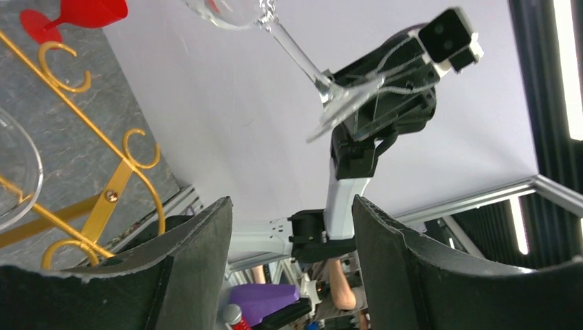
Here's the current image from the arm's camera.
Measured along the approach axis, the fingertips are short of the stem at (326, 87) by 9.3cm.
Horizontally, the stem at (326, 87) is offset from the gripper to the right.
